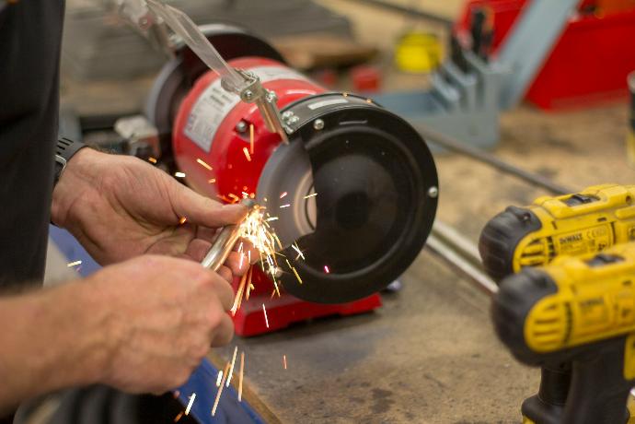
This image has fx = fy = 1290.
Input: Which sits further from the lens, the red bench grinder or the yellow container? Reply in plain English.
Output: The yellow container, by depth.
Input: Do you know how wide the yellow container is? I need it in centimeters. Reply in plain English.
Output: It measures about 8 centimeters.
